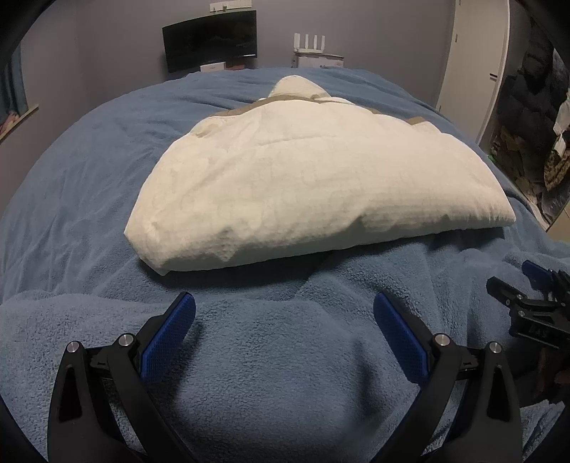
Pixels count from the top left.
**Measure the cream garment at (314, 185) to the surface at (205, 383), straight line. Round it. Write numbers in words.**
seventeen centimetres

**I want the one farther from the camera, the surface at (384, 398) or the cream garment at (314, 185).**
the cream garment at (314, 185)

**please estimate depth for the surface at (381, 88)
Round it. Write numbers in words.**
fifty-five centimetres

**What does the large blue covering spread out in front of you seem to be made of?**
Soft fabric

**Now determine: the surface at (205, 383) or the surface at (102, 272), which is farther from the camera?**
the surface at (102, 272)

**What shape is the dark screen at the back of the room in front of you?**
The dark screen is roughly rectangular.

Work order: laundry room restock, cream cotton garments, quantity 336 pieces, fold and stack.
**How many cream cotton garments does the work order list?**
336 pieces

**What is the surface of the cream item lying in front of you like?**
Wrinkled and creased

